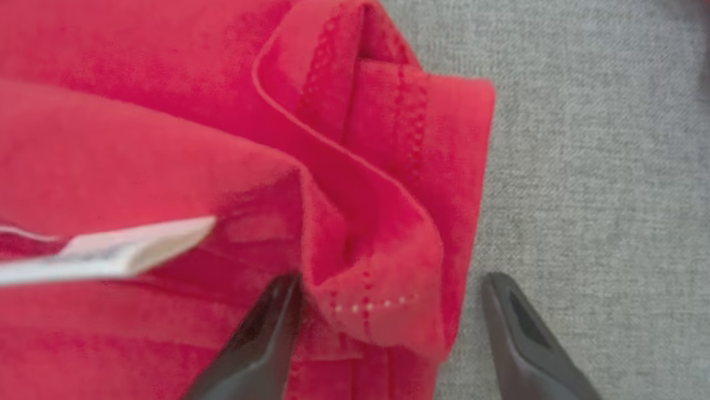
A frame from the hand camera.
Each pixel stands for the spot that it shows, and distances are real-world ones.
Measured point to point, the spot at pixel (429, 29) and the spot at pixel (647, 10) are 2.2 inches apart.
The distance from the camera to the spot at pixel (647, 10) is 4.4 inches.
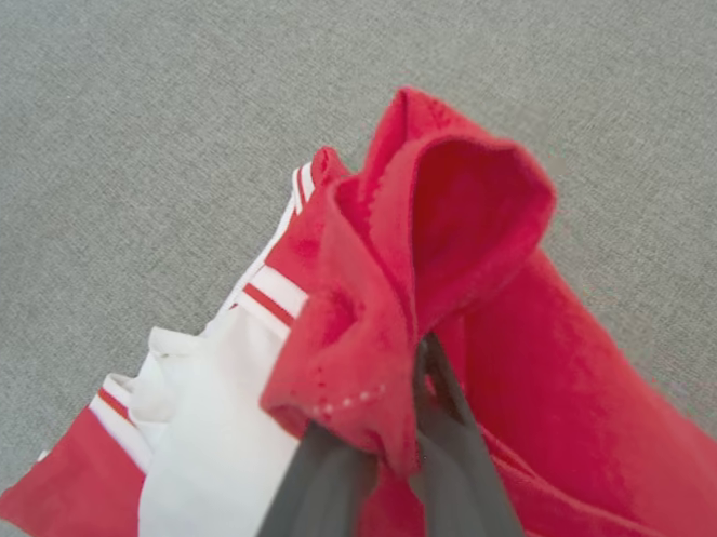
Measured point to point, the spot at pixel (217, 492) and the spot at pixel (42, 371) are 4.3 inches apart.
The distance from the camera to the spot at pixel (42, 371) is 8.5 inches.
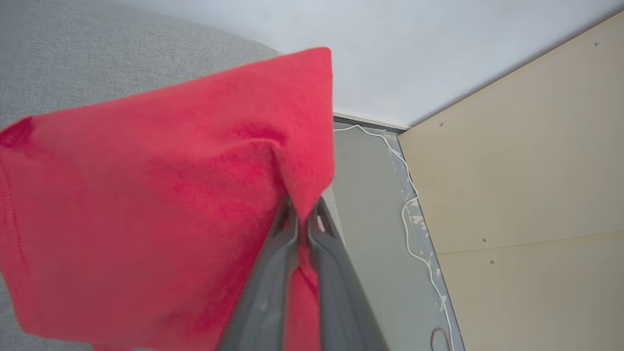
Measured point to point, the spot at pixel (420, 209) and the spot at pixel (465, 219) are 6.9 inches apart.
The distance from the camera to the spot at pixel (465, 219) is 34.1 inches.
